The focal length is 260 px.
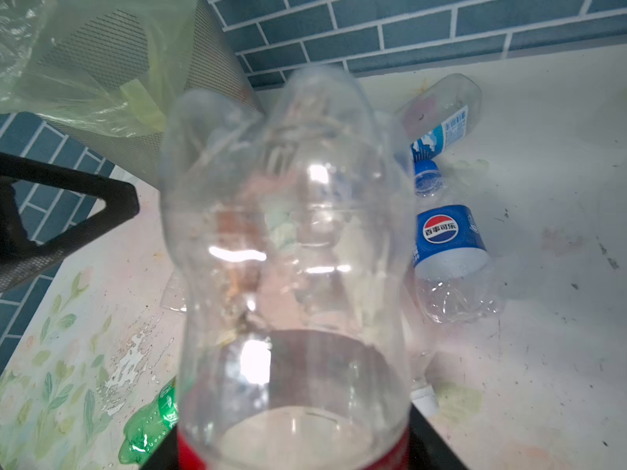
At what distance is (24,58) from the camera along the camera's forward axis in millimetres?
169

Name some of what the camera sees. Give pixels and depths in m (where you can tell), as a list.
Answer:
- bin (97, 61): 0.218 m
- red label (194, 460)

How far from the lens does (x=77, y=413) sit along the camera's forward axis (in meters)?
0.368

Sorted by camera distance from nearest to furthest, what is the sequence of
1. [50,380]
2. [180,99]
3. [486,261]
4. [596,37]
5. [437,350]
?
[486,261] → [437,350] → [180,99] → [596,37] → [50,380]

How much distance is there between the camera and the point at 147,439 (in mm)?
253

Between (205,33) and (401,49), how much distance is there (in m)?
0.277

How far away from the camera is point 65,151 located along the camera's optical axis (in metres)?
0.569

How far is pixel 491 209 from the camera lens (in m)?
0.285

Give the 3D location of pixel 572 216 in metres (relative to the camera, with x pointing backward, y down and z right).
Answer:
(-0.260, -0.016, 0.236)

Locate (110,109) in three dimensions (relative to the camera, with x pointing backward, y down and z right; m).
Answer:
(-0.250, -0.114, -0.199)

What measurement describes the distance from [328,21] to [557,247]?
393mm

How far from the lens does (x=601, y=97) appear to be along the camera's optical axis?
29.4 cm

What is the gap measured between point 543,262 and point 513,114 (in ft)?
0.538

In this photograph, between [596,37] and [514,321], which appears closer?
[514,321]

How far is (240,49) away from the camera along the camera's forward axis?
487mm

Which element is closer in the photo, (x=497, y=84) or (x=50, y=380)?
(x=497, y=84)

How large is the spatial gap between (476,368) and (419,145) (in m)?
0.205

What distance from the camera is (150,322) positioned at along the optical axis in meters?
0.385
